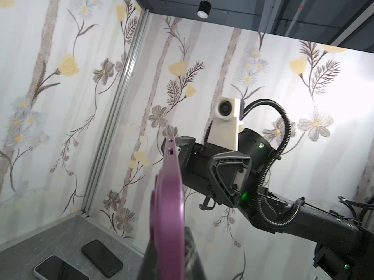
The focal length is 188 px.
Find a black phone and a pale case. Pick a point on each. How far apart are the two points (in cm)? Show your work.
Black phone: at (102, 258), depth: about 65.1 cm
Pale case: at (61, 275), depth: about 54.5 cm
Offset in the image plane: about 8.3 cm
Depth offset = 65.1 - 54.5 = 10.6 cm
Straight-line distance = sqrt(offset in the image plane^2 + depth offset^2) = sqrt(8.3^2 + 10.6^2) = 13.5 cm
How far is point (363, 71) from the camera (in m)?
0.641
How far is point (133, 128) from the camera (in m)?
0.893
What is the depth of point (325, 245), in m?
0.347
